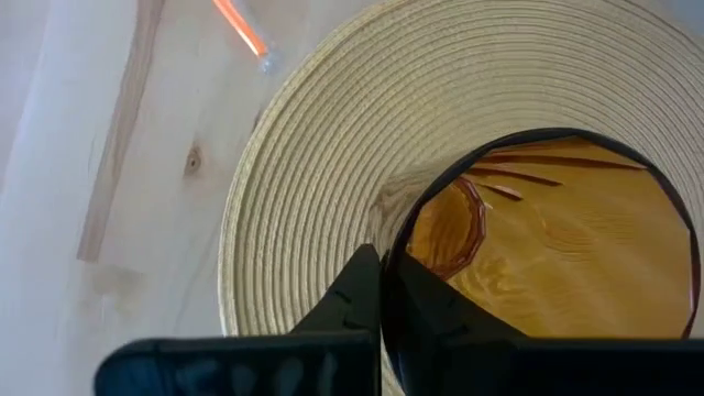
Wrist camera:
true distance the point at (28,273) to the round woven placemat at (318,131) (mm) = 174
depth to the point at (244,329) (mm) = 198
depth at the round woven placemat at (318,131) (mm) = 202
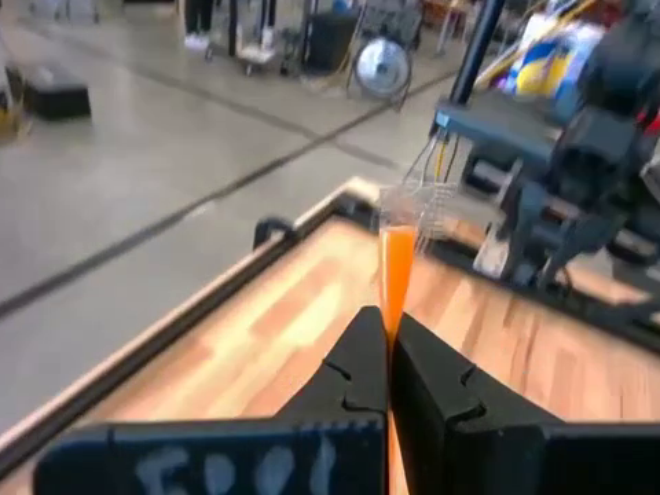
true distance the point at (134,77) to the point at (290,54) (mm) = 1497
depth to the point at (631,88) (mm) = 375
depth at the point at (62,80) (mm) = 2949
